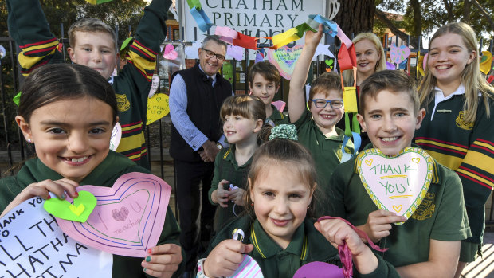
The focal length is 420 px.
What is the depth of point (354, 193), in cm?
106.5
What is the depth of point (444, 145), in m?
1.329
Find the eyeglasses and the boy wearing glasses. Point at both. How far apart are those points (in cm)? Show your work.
Eyeglasses: at (325, 103), depth: about 143.5 cm
Boy wearing glasses: at (317, 112), depth: about 144.9 cm
Offset in the image plane: about 4.0 cm
Depth offset = 144.9 - 143.5 = 1.4 cm
Distance = sqrt(offset in the image plane^2 + depth offset^2) = sqrt(4.0^2 + 1.4^2) = 4.2 cm
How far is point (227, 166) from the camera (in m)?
1.475
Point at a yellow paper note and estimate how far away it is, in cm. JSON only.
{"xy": [157, 107], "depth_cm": 192.6}
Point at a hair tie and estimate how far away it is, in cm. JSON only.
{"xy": [284, 132], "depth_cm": 111.3}
